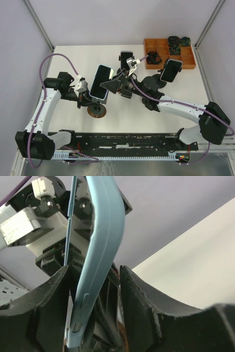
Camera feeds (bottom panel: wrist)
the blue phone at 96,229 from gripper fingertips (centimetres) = 7.6
